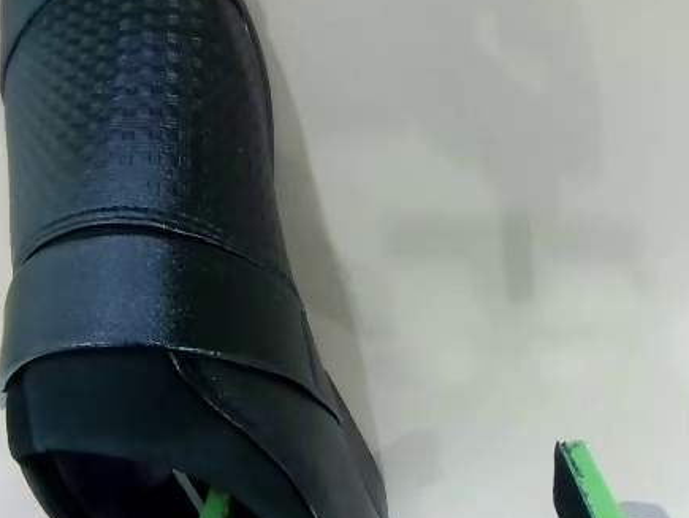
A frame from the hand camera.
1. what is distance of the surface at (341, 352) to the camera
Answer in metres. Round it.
0.19m.
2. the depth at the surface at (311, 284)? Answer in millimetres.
190mm.
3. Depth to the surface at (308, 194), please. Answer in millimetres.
181mm.
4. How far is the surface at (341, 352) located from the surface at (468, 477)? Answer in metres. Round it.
0.07m.
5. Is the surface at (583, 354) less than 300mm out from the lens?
Yes.
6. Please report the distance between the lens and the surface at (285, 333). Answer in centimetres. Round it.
13cm.
